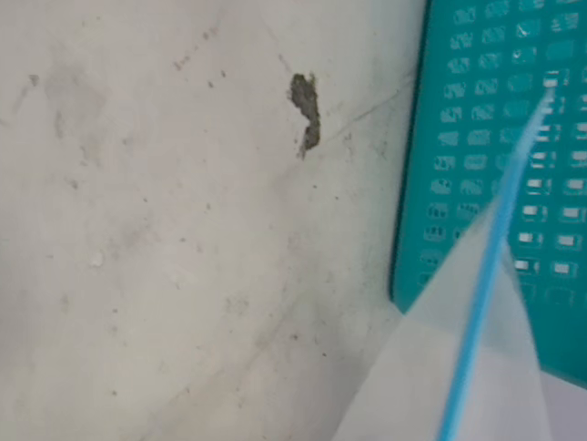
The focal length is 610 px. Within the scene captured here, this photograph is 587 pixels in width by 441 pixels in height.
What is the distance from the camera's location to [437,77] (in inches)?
13.65

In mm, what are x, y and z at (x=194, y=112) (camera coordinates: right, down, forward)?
(-29, -28, 179)

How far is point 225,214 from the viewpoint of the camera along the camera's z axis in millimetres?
199

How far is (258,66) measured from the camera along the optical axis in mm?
210

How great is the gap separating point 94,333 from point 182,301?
3.9 cm

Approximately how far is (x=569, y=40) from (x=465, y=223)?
0.255 feet

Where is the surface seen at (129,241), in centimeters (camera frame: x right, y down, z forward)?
(-4.2, 0.5, 15.5)

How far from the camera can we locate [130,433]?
161 millimetres

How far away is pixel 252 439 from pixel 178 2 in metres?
0.142

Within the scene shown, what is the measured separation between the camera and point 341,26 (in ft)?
0.882

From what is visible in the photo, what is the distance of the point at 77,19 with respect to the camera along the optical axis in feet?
0.443

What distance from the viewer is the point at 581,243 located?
0.984 ft

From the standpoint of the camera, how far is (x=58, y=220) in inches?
5.19

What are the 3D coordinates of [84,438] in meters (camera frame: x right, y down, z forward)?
(-0.051, 0.051, 0.143)

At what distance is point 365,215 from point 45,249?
0.203 meters

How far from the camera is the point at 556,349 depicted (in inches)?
11.94

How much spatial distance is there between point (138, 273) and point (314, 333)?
125mm

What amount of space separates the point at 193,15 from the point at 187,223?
0.053 metres
